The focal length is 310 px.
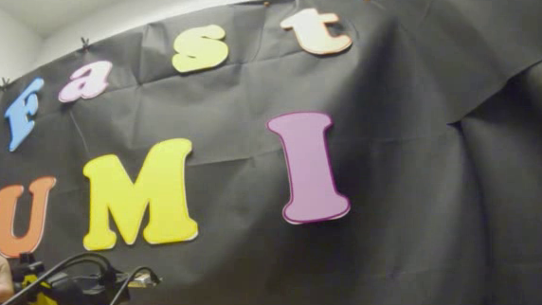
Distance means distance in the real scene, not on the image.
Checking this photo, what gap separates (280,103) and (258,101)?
0.064m

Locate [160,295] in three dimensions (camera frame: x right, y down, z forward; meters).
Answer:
(-0.257, 0.367, 0.598)

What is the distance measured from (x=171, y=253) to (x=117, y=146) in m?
0.428

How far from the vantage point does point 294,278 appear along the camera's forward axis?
598mm

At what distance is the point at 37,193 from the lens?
0.808 metres

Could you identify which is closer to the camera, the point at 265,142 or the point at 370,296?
the point at 370,296

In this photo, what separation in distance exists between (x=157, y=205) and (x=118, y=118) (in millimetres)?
399

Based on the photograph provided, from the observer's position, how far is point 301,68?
87.0 cm

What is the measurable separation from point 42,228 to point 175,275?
52.4 centimetres

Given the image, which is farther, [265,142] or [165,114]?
[165,114]

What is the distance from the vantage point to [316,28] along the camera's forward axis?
0.947 m

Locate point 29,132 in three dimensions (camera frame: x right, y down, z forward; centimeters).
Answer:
(-96.9, -17.6, 97.0)

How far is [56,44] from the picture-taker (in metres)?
1.737

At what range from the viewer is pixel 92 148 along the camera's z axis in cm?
86.2

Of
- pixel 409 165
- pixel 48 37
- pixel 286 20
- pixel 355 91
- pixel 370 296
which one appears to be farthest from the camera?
pixel 48 37

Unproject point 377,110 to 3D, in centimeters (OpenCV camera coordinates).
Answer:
(27.5, -13.7, 75.7)

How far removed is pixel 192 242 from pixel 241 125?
364mm

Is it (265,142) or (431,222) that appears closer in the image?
(431,222)

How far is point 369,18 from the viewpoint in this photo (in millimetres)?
926

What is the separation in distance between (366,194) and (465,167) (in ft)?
0.927

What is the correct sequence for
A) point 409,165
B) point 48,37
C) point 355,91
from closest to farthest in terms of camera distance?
1. point 409,165
2. point 355,91
3. point 48,37

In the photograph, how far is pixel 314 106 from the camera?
78.3 centimetres

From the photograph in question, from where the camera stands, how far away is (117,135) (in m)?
0.872
